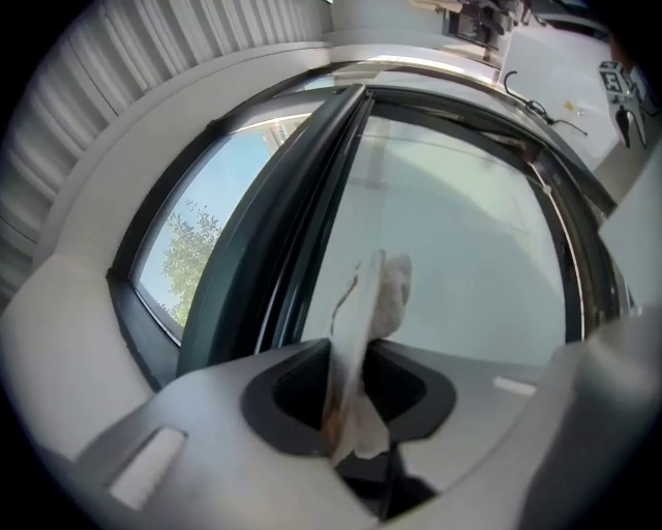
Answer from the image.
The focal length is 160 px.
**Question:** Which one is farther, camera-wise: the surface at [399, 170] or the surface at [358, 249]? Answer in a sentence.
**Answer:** Of the surface at [399, 170] and the surface at [358, 249], the one sitting further away is the surface at [399, 170].

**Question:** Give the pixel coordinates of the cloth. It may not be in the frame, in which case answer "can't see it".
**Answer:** [370, 312]

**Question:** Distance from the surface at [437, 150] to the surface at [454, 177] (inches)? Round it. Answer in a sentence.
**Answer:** The distance separating the surface at [454, 177] and the surface at [437, 150] is roughly 5 inches.

